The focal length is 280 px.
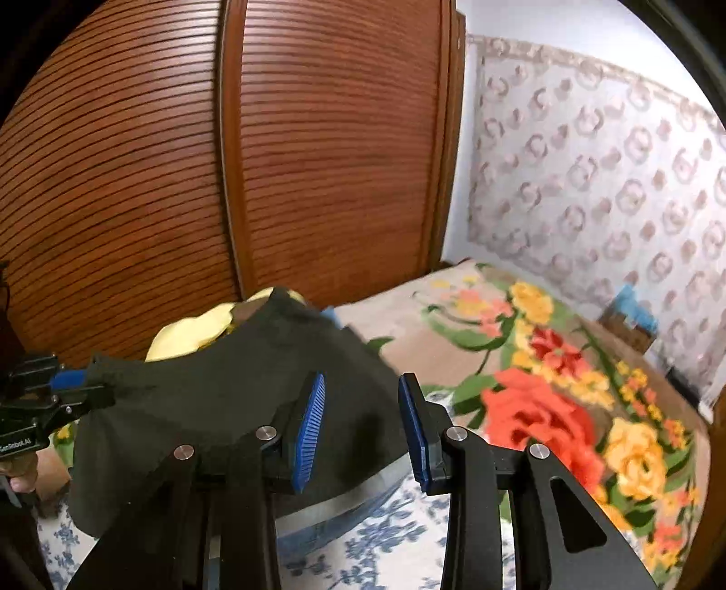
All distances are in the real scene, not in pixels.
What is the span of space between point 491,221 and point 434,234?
67.1cm

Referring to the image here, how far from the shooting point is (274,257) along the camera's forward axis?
803mm

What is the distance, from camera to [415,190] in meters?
1.013

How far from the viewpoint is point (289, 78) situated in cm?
53.5

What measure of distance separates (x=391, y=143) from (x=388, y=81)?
232mm

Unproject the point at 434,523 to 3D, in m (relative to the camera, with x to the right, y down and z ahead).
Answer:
(0.065, 0.193, 0.196)

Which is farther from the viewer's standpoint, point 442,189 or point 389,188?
point 442,189

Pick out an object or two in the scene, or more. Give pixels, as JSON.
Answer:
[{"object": "yellow plush toy", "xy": [199, 336]}, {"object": "floral blanket", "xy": [566, 408]}]

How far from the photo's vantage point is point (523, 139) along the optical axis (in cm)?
117.4

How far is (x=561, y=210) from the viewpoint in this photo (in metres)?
1.177

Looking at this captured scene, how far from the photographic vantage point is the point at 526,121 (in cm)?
110.7

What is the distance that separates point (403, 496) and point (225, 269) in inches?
29.08

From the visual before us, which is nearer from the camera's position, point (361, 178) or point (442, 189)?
point (361, 178)

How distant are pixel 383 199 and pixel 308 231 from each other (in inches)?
12.05

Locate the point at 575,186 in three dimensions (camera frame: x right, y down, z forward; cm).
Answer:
(110.6, -64.5, 104.7)

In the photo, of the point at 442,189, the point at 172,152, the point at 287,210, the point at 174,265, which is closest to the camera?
the point at 172,152

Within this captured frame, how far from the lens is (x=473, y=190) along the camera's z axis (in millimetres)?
1602

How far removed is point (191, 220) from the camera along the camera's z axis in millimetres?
612
